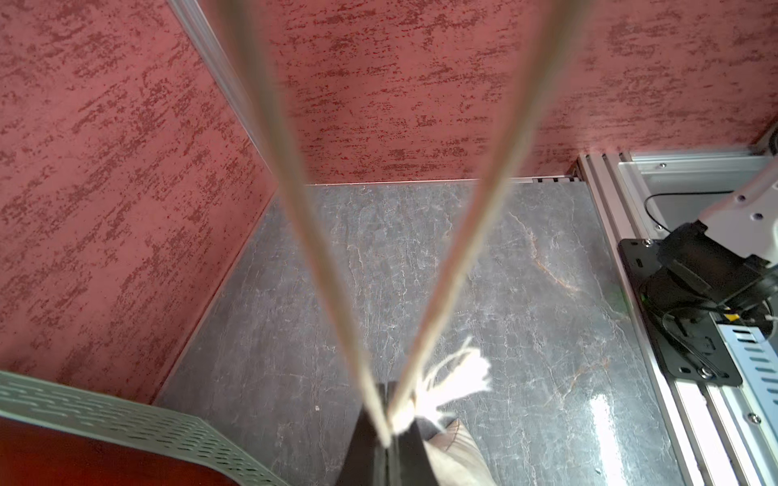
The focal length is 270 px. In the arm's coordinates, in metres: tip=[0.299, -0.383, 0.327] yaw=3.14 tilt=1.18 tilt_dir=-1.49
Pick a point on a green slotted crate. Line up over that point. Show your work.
Green slotted crate: at (95, 416)
Spot straight below the gripper: (441, 462)
Offset right in the picture ≈ -0.302 m
Offset up in the picture ≈ 0.028 m
Picture right, in the arm's axes = (cos(yaw), sin(yaw)) = (cos(3.14), sin(3.14)) = (-1.000, 0.002)
Picture up, in the arm's axes = (-sin(yaw), cos(yaw)) = (-0.002, -1.000)
Move = offset right × picture right + offset up × picture up = -0.302 × (-1.000, 0.002) + 0.028 × (-0.002, -1.000) = (0.302, -0.029) m
Goal = tip + move = (0.299, -0.383) + (0.302, -0.029) = (0.601, -0.412) m
Distance to move = √(0.302² + (-0.029)²) = 0.303 m
Lined up already (within 0.02 m)? 0.303 ≥ 0.02, so no
